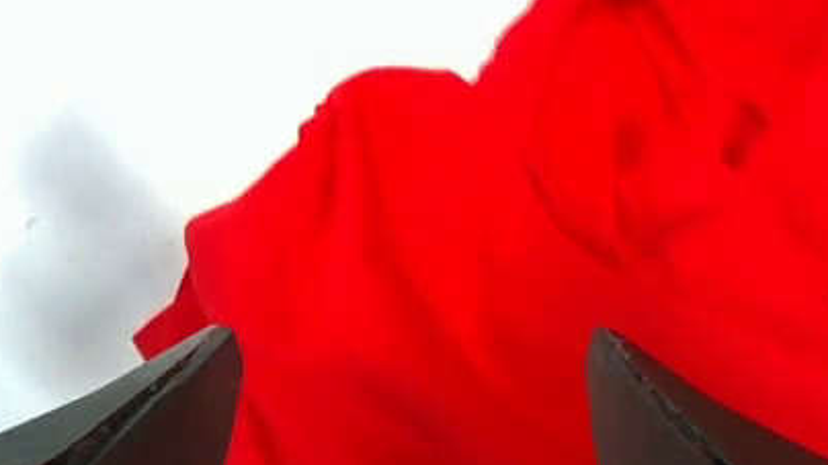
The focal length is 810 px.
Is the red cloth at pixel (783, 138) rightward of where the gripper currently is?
Yes.
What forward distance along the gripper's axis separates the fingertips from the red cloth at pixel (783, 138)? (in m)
Roughly 0.09 m.
